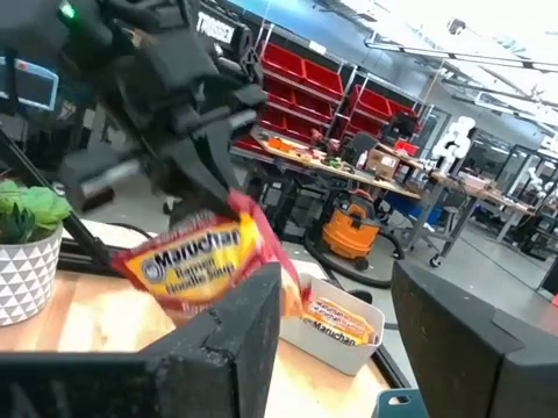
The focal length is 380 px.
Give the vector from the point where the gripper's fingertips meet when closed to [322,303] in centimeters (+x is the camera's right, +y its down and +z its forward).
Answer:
(6.2, 15.0, 56.1)

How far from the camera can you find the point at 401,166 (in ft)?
13.294

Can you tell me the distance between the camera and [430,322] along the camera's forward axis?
79mm

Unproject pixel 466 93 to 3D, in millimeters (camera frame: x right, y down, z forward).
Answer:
(2735, -1683, 5313)

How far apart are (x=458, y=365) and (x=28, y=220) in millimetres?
522

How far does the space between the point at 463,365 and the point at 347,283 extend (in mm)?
2993

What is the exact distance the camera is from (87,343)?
52.5cm

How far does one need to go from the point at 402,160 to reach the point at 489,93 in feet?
8.111

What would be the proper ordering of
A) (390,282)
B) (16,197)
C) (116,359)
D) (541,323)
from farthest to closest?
1. (541,323)
2. (390,282)
3. (16,197)
4. (116,359)

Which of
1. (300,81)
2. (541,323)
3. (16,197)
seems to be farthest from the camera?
(300,81)

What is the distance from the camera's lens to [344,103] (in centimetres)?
477.2

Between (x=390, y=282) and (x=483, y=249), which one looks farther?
(x=483, y=249)

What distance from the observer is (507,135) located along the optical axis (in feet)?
17.162

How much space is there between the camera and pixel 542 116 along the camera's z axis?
505.5cm

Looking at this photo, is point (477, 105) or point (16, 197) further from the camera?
point (477, 105)

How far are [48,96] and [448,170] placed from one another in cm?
323.6

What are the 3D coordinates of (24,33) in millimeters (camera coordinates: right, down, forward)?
(-157, -109, 241)

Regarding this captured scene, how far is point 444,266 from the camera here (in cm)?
408.7

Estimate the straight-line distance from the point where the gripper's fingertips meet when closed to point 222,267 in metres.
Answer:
0.211

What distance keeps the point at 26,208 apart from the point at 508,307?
4.247m

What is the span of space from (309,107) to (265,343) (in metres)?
4.741

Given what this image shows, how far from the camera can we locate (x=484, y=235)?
5.872 metres

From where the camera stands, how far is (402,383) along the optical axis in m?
0.672

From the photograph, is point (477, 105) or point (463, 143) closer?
point (463, 143)

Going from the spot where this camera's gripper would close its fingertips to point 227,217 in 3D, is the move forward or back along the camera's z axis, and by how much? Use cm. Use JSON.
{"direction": "forward", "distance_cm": 19.4}

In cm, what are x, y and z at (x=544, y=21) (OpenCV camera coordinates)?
(307.2, -217.1, 415.4)

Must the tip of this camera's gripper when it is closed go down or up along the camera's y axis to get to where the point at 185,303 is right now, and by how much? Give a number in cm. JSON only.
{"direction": "down", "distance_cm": 6.0}
